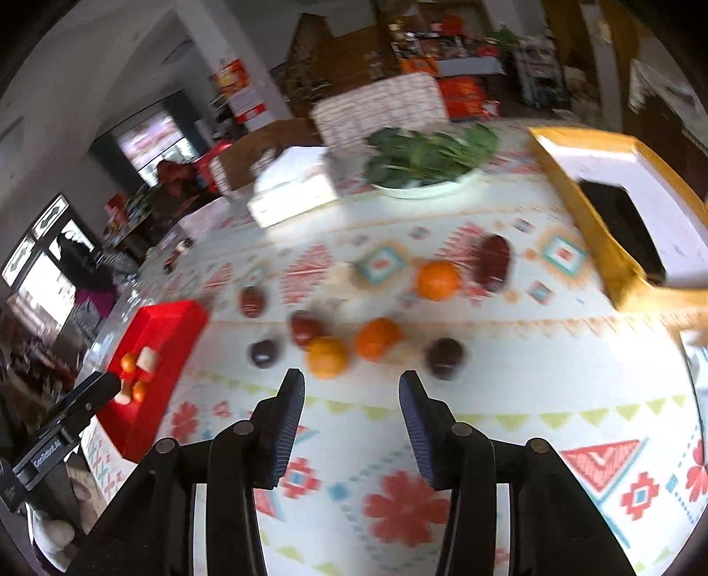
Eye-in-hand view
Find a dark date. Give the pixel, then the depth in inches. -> (444, 356), 6.5in
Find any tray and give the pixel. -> (163, 328)
